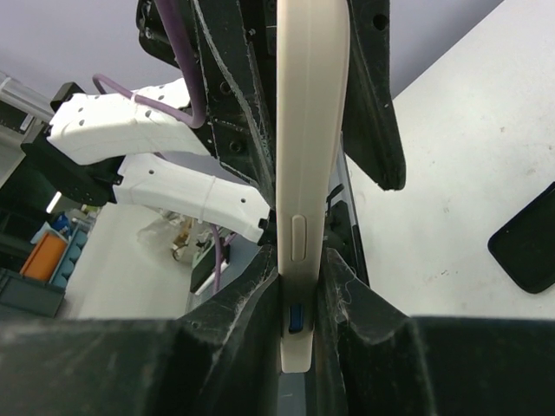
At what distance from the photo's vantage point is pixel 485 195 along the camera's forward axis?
1.382ft

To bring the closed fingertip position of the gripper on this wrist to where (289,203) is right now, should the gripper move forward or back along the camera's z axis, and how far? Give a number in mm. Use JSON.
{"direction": "back", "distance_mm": 55}

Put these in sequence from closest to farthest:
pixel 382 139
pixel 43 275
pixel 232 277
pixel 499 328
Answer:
pixel 499 328, pixel 382 139, pixel 232 277, pixel 43 275

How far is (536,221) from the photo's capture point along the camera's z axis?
0.355 metres

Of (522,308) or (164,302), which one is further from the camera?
(164,302)

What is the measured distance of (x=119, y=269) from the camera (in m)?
2.746

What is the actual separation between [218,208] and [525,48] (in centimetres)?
45.5

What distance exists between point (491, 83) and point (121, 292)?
2683 mm

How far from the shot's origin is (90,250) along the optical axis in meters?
2.705

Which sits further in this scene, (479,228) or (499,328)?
(479,228)

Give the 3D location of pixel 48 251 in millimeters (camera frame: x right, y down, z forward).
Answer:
(-1484, 285, 2548)

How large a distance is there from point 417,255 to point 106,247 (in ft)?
8.900

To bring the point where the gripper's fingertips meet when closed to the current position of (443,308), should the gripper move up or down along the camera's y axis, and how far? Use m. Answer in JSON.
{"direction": "down", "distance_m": 0.093}

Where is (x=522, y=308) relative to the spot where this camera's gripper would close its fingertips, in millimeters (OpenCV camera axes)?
(221, 77, 184)

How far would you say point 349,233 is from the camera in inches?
22.93

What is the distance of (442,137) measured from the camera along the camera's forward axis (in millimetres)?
521

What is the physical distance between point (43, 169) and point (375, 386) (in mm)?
486

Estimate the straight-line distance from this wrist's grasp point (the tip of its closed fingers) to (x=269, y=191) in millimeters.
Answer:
28

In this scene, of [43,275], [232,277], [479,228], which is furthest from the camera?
[43,275]

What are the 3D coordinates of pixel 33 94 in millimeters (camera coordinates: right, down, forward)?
(-443, -208, 714)

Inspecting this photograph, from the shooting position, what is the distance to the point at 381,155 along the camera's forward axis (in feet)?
0.471

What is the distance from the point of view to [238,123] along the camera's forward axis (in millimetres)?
194

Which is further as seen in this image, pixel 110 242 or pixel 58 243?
pixel 110 242

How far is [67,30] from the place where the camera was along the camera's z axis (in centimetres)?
64.3

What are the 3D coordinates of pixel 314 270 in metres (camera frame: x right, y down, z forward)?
(0.011, 0.018, 0.111)

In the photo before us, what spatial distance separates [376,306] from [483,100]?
507 mm

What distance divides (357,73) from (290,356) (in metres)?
0.115
